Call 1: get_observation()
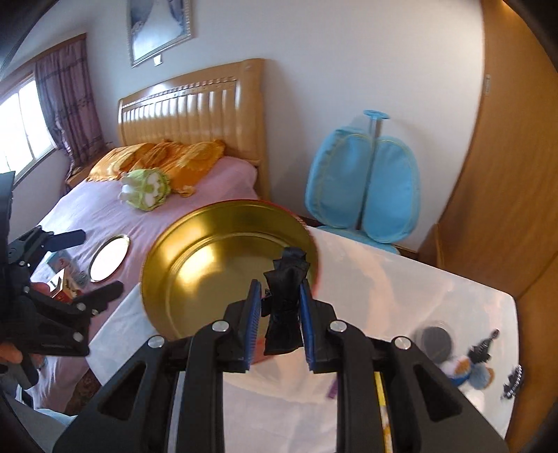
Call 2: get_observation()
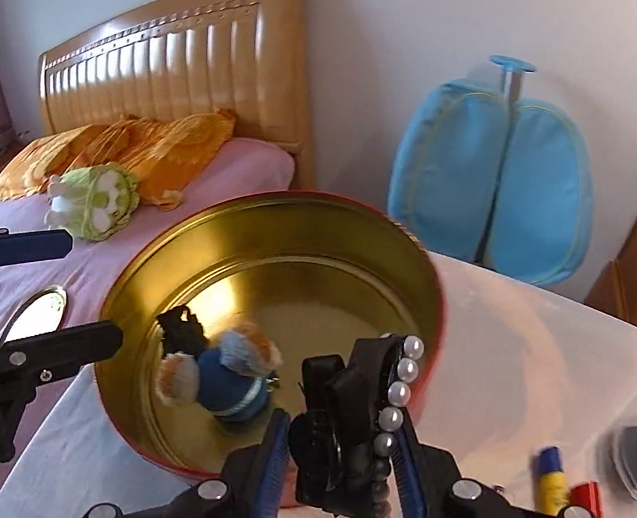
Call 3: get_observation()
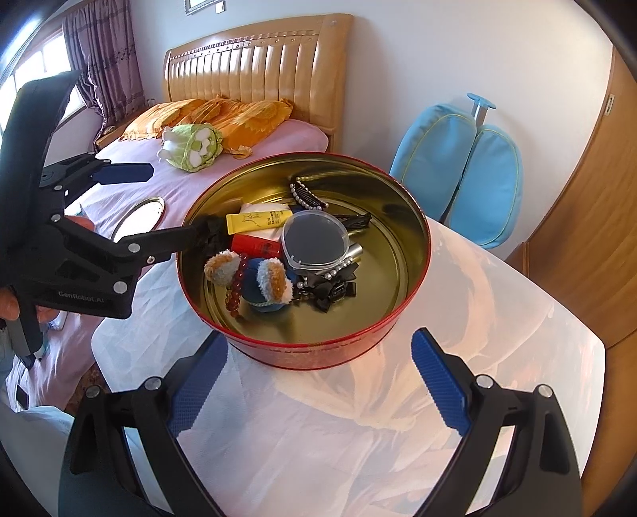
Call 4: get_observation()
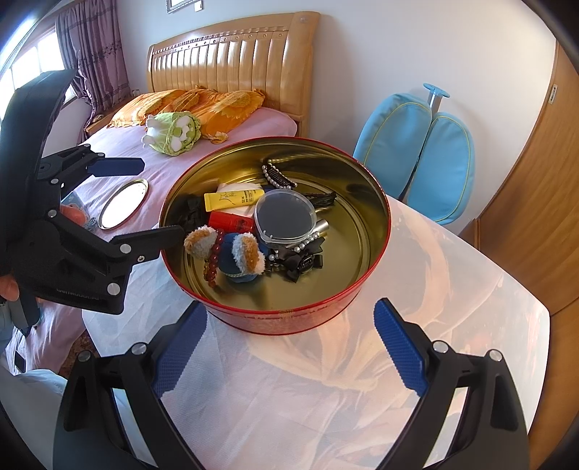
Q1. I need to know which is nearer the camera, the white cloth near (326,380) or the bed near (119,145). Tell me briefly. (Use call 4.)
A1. It's the white cloth.

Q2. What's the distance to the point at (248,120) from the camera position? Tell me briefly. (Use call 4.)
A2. 94.3 centimeters or so.

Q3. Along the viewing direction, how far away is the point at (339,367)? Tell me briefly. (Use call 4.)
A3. Approximately 20.8 centimeters.

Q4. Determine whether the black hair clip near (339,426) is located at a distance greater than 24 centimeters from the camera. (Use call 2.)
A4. No

